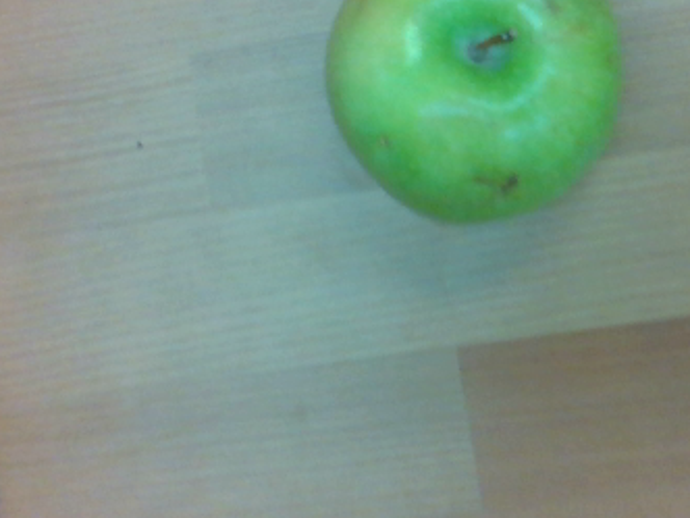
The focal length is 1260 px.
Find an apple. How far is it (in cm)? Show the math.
Location: (474, 71)
Endpoints: (327, 93), (617, 52)
Span in the image = sqrt((617 - 327)**2 + (93 - 52)**2) = 293 px
True span ~ 6.4 cm
Depth = focal length * true span / span in the image = 1260 * 6.4 / 293 = 27.5 cm
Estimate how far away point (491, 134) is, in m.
0.266
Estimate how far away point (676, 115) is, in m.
0.313
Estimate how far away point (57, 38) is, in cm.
32.0
